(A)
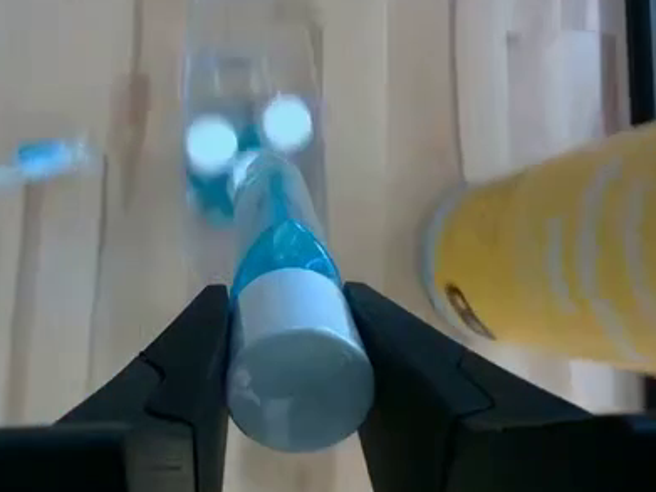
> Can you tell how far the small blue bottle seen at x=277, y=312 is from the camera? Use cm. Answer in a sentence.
The camera is separated from the small blue bottle seen at x=277, y=312 by 8.3 centimetres.
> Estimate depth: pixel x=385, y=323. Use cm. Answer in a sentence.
Pixel x=385, y=323 lies at roughly 8.9 centimetres from the camera.
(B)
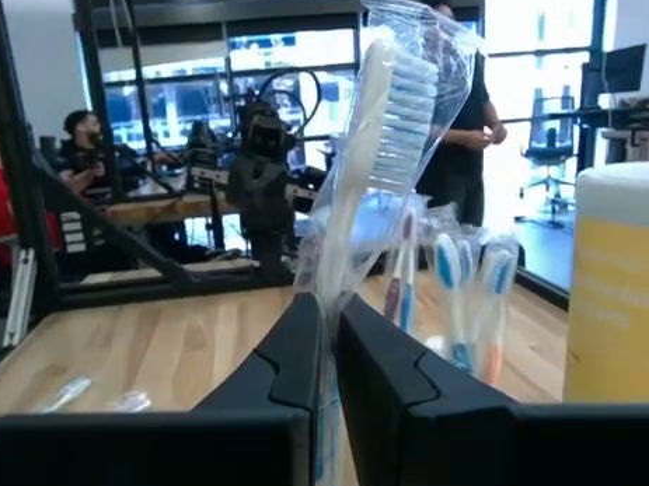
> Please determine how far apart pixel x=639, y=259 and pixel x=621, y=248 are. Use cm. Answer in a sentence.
Pixel x=639, y=259 and pixel x=621, y=248 sit about 1.2 centimetres from each other.
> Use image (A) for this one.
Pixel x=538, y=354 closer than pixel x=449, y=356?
no
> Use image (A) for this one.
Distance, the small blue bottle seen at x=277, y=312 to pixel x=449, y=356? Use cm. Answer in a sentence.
The estimated distance from pixel x=449, y=356 to the small blue bottle seen at x=277, y=312 is 2.5 centimetres.
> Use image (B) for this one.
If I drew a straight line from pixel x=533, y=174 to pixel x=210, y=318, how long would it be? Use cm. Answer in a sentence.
A string stretched from pixel x=533, y=174 to pixel x=210, y=318 would measure 466.2 centimetres.
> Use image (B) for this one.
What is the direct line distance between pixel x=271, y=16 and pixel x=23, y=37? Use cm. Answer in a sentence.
Between pixel x=271, y=16 and pixel x=23, y=37, the distance is 206.8 centimetres.
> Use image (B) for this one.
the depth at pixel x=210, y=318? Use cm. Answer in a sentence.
The distance between the lens and pixel x=210, y=318 is 64.2 centimetres.
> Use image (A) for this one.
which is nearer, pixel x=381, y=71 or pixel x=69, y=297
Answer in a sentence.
Out of pixel x=381, y=71 and pixel x=69, y=297, closest to the camera is pixel x=69, y=297.
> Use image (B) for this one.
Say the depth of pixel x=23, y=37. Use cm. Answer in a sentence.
Relative to the camera, pixel x=23, y=37 sits at a depth of 322.1 centimetres.
